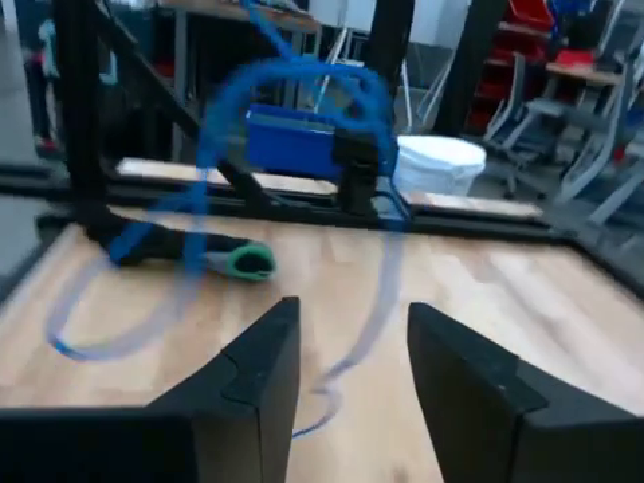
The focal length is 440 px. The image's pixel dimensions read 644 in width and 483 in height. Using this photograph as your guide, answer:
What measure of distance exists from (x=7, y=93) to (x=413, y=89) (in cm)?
404.4

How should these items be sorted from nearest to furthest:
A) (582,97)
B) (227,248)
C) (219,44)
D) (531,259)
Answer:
1. (227,248)
2. (531,259)
3. (219,44)
4. (582,97)

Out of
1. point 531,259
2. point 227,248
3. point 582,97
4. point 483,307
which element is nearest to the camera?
point 227,248

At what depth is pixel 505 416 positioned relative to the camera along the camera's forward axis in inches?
2.46

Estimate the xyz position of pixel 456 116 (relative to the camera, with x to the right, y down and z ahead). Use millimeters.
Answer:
(1364, -1270, 4414)

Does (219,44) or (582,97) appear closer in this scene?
(219,44)

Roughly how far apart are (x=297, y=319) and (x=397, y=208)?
0.562m

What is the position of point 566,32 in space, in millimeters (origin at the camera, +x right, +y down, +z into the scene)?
(2239, -1909, 3979)

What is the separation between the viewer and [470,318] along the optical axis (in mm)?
474

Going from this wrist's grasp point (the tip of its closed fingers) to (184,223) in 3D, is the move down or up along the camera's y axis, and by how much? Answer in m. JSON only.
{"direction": "up", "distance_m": 0.042}

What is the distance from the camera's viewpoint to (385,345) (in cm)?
41.1

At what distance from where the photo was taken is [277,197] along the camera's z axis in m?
0.602

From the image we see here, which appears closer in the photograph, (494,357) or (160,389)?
(494,357)

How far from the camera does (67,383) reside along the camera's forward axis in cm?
31.0

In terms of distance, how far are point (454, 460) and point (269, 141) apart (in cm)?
197.0

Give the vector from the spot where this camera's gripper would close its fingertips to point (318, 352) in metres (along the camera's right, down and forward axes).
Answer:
(-0.012, 0.079, 0.276)

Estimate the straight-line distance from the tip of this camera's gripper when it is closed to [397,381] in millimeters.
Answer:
285

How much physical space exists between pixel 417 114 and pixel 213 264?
495.4cm

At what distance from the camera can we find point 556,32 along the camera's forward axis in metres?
3.999

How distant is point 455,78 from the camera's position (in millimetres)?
4461

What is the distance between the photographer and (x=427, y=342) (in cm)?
9.0

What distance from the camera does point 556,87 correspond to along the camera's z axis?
3.707m

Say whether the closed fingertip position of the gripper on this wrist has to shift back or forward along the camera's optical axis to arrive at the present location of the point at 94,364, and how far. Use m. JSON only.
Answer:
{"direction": "forward", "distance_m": 0.220}

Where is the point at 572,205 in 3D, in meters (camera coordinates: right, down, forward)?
(1.191, -0.169, 2.073)

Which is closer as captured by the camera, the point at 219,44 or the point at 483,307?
the point at 483,307

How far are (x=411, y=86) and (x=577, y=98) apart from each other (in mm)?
1917

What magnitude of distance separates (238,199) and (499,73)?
172.38 inches
